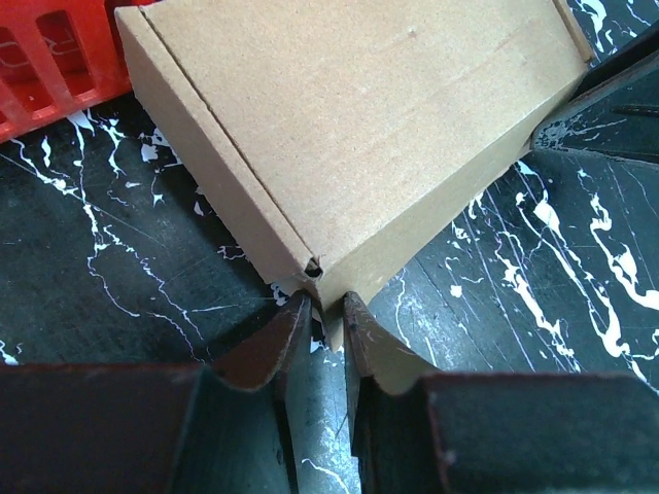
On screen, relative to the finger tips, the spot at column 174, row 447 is lower.
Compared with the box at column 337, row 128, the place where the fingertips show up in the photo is lower.
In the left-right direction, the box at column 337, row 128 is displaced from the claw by 0.4 cm right.
